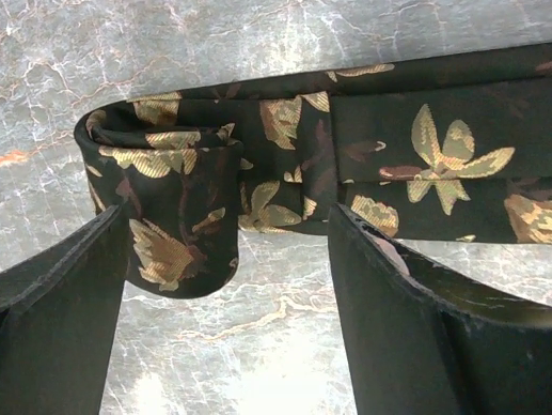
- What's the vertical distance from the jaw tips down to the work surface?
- 5.3 centimeters
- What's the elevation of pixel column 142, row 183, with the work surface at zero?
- 5.9 centimeters
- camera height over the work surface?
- 18.3 centimeters
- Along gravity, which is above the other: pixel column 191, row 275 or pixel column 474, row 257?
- Pixel column 191, row 275
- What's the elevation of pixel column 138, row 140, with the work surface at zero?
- 5.1 centimeters
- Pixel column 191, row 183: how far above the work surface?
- 5.5 centimeters
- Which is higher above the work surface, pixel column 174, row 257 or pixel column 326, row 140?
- Pixel column 174, row 257
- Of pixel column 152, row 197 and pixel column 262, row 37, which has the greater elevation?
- Pixel column 152, row 197
